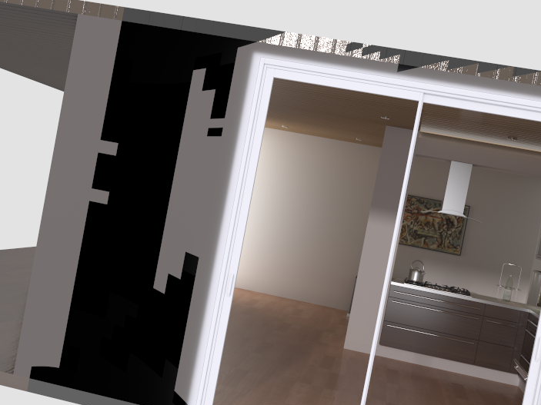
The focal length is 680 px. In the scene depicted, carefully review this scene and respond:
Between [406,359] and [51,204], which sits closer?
[51,204]

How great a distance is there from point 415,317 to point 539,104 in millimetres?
3946

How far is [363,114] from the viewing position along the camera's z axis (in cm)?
745

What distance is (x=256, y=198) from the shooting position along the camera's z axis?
1130 centimetres

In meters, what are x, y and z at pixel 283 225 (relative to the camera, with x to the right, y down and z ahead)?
(0.22, 0.38, 11.22)

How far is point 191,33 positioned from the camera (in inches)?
193

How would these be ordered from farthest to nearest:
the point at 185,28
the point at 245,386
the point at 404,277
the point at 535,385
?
1. the point at 404,277
2. the point at 245,386
3. the point at 185,28
4. the point at 535,385

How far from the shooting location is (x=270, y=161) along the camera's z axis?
11268 mm

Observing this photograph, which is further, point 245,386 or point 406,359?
point 406,359

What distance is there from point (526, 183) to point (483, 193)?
2.20 ft

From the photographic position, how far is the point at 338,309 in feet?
36.1

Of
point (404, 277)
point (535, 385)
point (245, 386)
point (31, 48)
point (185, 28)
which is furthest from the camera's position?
point (404, 277)

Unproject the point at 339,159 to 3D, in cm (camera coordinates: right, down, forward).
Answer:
(113, -70, 1108)

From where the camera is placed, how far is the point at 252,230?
11307 millimetres

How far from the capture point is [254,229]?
1130 centimetres

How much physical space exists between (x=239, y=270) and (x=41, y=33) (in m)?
5.96

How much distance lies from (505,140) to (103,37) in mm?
4469

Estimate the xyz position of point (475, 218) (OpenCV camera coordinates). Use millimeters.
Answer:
(3245, 255, 10687)

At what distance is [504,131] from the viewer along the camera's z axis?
22.0ft

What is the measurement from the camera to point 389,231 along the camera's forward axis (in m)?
8.03

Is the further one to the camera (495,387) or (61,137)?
(495,387)

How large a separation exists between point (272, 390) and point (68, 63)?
14.8ft

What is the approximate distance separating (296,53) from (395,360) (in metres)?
4.49
